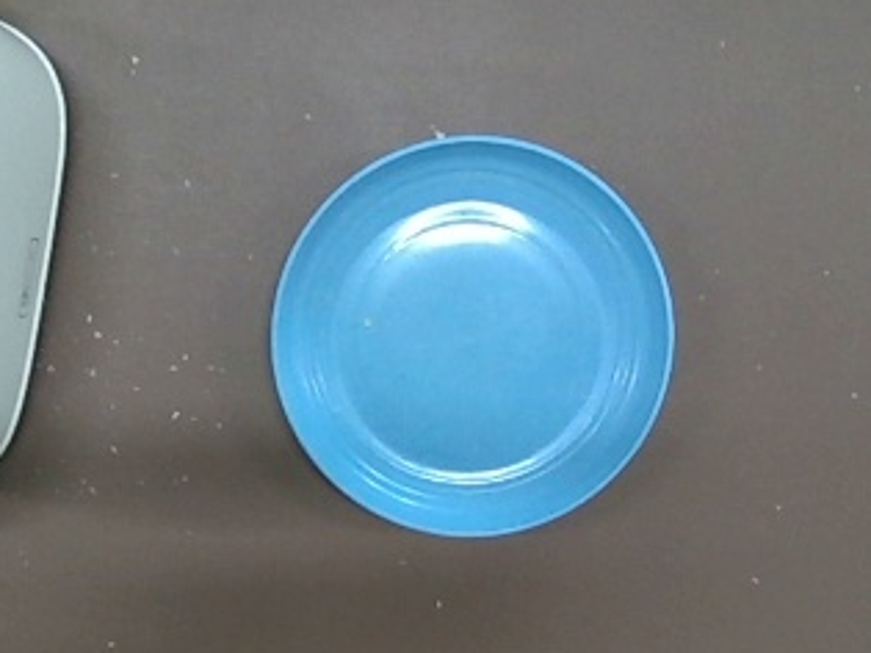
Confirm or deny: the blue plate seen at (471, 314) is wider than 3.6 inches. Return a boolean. True
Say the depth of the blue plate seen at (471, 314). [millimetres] That's 542 millimetres.
